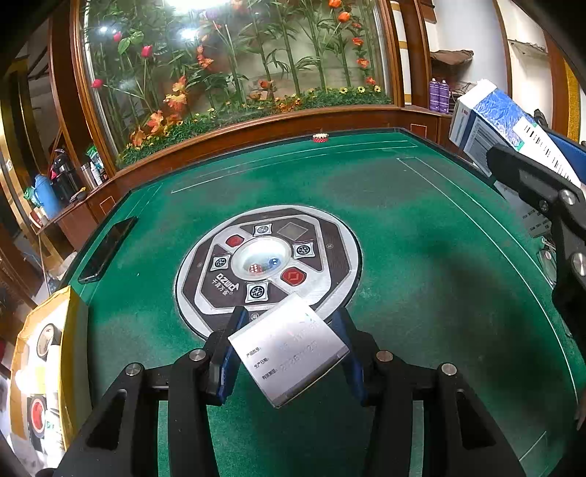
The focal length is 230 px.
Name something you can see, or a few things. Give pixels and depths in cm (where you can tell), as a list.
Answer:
- round control panel (267,261): 22.4 cm
- small silver-white box (289,349): 7.6 cm
- black phone (108,250): 29.5 cm
- green table (421,228): 22.4 cm
- yellow carton (44,363)

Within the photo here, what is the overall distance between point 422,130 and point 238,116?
3.544 feet

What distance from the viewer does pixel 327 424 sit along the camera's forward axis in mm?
109

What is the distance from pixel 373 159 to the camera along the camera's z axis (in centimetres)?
38.0

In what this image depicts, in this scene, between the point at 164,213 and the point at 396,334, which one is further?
the point at 164,213

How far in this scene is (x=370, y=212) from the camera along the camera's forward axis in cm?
25.7

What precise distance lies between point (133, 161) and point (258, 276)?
1.384 m

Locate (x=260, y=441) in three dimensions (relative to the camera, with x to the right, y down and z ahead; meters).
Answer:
(-0.018, 0.120, 0.105)

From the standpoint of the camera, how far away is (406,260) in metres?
0.194

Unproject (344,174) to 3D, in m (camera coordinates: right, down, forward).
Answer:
(0.089, -0.128, 0.344)

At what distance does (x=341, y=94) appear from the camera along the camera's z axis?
3.370 feet

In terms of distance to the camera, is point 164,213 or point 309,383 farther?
point 164,213

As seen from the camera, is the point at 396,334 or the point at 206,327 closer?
the point at 396,334

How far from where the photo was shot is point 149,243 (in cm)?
29.7

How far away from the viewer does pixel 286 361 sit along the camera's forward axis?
0.241 ft

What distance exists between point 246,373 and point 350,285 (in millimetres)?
110

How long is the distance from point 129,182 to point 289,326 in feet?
4.859

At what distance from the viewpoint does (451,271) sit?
17.3 cm
